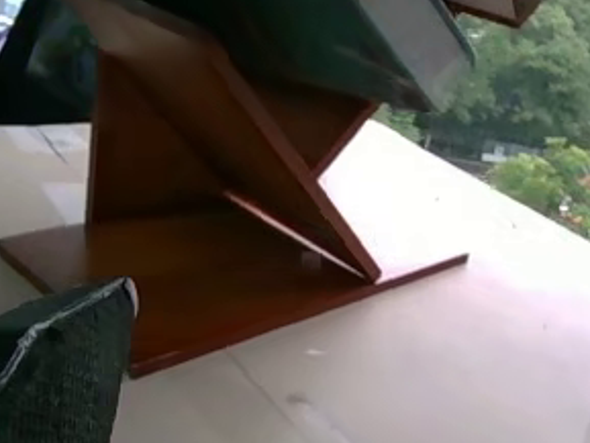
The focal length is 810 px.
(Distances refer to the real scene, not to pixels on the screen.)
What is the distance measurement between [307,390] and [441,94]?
174 mm

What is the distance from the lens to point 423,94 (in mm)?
354

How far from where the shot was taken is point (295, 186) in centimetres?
45.1

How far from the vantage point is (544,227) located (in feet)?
2.394

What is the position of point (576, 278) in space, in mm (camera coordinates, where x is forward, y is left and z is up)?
(627, -225, -46)

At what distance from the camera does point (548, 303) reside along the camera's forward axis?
57.7 cm

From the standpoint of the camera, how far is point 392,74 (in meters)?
0.355

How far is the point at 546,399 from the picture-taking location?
1.476 ft

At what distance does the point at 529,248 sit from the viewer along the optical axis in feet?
2.213

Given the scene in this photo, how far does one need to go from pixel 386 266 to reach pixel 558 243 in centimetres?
20.6

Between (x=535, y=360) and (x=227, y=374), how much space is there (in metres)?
0.195

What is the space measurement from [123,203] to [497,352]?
265 millimetres

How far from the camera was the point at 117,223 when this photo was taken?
0.558 metres

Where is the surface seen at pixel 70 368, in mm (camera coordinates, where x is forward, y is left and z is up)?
(84, 23, -15)

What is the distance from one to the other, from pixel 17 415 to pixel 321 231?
0.442 m

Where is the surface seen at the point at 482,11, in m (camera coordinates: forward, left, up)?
(0.377, -0.090, 0.101)

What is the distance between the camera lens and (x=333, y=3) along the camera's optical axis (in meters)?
0.329
